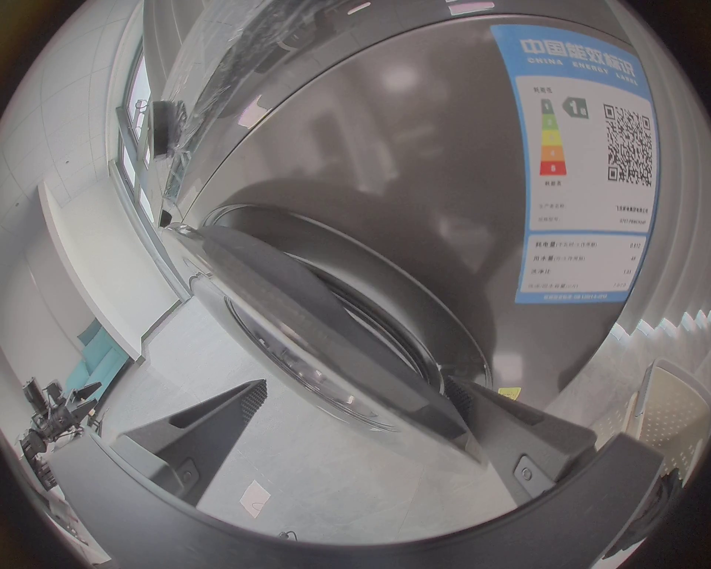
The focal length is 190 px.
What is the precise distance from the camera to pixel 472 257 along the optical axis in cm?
7.5

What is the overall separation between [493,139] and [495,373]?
0.145 meters

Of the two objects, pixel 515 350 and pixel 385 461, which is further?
pixel 385 461

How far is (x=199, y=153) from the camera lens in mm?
98

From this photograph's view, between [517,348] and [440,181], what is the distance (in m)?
0.107

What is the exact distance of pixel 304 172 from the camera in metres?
0.083

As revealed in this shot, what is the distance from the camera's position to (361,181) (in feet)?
0.248

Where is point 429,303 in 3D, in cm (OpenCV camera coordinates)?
(4.1, 1.0, 10.3)

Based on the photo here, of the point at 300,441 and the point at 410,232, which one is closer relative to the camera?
the point at 410,232

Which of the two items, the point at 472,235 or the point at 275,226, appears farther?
the point at 275,226

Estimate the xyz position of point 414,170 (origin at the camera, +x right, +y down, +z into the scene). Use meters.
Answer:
(0.022, -0.043, 0.064)

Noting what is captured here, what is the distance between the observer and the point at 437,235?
0.077 metres

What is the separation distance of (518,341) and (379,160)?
0.121m

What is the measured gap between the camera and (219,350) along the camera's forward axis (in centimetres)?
119.1

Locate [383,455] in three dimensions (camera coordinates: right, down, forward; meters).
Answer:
(0.084, 0.522, 0.464)

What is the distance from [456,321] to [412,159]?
0.086m

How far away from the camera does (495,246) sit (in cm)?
6.7

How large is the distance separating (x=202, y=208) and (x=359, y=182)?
163 millimetres

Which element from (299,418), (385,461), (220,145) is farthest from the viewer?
(299,418)

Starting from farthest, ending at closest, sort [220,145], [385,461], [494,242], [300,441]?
1. [300,441]
2. [385,461]
3. [220,145]
4. [494,242]

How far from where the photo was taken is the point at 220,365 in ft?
3.524

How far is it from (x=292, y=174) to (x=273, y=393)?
37.77 inches

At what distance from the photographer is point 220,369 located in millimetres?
1044
